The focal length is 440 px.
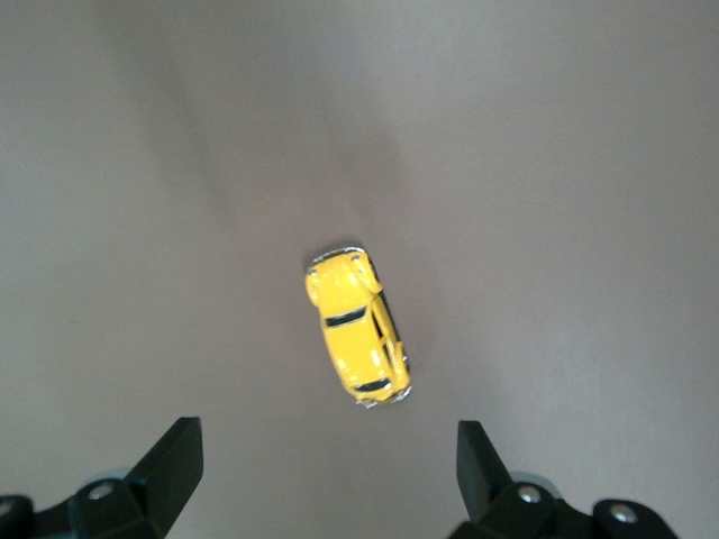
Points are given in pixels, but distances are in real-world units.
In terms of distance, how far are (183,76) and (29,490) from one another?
15.46 inches

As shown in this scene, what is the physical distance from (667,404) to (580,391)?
5.6 centimetres

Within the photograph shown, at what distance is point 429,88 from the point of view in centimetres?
27.1

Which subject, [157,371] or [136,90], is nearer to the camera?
[136,90]

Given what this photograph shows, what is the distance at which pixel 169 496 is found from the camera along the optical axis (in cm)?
12.4

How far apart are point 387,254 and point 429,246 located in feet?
0.096

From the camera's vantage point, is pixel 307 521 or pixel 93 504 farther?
pixel 307 521

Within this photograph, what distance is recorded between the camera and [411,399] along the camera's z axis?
1.041ft

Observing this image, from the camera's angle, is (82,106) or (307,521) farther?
(307,521)

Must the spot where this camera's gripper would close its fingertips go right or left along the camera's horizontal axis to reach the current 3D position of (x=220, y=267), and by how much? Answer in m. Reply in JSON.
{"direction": "left", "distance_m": 0.093}

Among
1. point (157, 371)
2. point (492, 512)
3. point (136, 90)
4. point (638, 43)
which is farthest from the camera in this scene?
point (157, 371)

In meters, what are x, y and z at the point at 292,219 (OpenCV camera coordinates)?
(-0.048, -0.036, 0.303)

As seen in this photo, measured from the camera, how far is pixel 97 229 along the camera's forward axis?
32.9 centimetres

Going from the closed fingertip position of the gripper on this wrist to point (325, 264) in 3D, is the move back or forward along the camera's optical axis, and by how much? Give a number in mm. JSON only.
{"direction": "forward", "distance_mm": 124}

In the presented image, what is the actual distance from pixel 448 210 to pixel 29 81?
1.033ft

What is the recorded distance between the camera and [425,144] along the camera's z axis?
0.278 m

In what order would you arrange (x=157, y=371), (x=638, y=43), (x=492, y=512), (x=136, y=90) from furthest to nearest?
(x=157, y=371) > (x=136, y=90) > (x=638, y=43) > (x=492, y=512)

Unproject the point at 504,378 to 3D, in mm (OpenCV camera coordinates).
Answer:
(99, 75, 302)

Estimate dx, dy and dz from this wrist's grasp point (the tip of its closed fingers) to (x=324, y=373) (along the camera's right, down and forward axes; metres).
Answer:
(-0.018, 0.016, 0.160)

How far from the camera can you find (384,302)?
0.301 m

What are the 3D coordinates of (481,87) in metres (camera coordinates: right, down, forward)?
(0.073, -0.113, 0.266)

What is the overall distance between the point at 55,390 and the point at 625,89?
47.9 cm

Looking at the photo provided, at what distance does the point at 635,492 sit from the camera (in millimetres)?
303

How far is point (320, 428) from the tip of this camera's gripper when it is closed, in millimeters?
182

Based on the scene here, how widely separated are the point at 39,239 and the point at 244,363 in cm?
18.9

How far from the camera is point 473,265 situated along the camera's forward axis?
0.950 feet

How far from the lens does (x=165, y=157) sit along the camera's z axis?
1.011 feet
